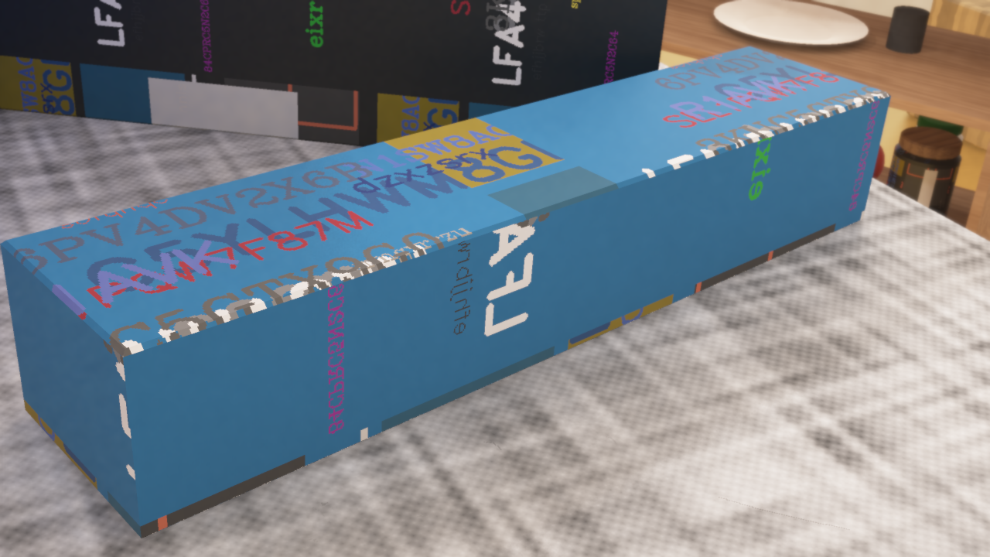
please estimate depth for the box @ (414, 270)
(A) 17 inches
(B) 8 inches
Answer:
B
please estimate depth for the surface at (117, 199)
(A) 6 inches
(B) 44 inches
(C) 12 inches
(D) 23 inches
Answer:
C
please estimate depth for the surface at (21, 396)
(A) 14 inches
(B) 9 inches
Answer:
B
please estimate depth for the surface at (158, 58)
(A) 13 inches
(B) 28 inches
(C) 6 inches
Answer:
A
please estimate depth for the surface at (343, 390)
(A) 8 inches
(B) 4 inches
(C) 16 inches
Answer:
A
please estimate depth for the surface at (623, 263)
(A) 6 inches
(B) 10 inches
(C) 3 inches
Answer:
B
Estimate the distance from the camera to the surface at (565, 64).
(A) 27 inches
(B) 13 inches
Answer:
B
